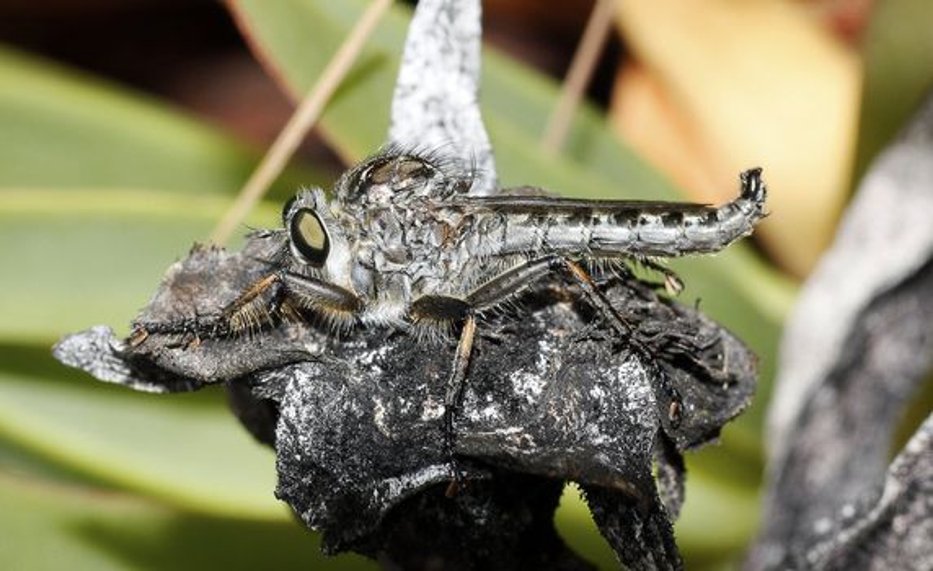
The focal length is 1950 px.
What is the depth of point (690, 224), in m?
0.07
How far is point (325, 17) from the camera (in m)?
0.09
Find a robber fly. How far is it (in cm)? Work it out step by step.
Pixel: (459, 250)
Opposite edges: (141, 338), (762, 216)
Apparent span = √((762 - 141)² + (338 - 216)²) = 633 px
True span ≈ 2.4 cm
Depth = focal length · true span / apparent span = 1950 · 2.4 / 633 = 7.4 cm
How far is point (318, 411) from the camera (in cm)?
7.0
